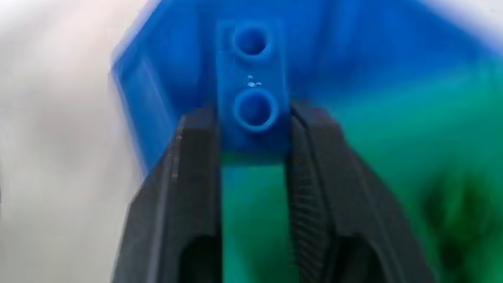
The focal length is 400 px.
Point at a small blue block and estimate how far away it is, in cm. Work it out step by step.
Location: (253, 107)
Opposite edges: (217, 87), (286, 85)
Span in the image = √((286 − 217)² + (87 − 85)²) = 69 px
Physical span ≈ 1.6 cm
Depth = focal length × physical span / span in the image = 400 × 1.6 / 69 = 9.3 cm
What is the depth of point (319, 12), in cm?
26.9
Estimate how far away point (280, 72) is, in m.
0.092
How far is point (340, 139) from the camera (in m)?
0.075
